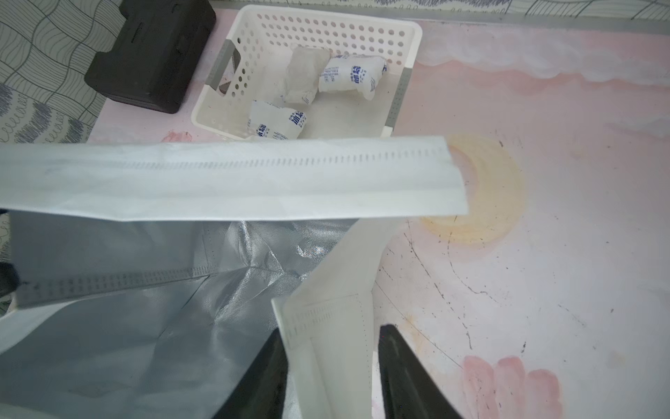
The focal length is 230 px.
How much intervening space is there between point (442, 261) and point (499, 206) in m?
0.105

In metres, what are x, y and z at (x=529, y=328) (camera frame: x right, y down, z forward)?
(0.240, 0.140, 0.284)

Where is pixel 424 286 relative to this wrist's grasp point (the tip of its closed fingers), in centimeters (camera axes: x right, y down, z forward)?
(12.5, 5.3, 22.2)

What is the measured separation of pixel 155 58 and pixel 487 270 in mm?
635

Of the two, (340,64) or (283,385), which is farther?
(340,64)

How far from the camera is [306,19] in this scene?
367mm

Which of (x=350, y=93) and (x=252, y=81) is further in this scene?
(x=252, y=81)

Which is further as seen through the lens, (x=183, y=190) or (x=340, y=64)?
(x=340, y=64)

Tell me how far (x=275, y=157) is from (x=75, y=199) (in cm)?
7.6

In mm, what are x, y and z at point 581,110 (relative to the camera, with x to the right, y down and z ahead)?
(346, -121, 323)

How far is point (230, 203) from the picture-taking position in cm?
8.0

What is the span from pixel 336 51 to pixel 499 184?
0.324 m

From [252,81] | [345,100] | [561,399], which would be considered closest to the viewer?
[561,399]

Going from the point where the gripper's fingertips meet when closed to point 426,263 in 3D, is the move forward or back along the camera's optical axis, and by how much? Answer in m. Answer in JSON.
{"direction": "forward", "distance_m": 0.227}

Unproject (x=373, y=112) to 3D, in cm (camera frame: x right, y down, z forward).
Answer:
(7.0, -14.3, 38.9)

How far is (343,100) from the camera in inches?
15.98

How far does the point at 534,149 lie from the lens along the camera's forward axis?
32.5cm

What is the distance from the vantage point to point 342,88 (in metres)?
0.380

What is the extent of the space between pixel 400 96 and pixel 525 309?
0.289 metres

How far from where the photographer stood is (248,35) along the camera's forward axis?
1.325ft

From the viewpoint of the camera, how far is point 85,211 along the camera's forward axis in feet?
0.276

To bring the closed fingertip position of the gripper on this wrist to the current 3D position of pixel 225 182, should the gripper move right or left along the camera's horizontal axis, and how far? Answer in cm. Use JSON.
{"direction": "left", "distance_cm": 3.9}

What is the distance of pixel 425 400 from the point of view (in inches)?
2.35

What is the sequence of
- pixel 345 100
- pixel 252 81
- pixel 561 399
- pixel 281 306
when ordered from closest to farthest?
pixel 281 306, pixel 561 399, pixel 345 100, pixel 252 81

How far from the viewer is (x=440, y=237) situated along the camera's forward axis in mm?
326

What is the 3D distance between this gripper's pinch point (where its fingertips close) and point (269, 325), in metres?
0.288

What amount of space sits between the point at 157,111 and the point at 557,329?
0.740m
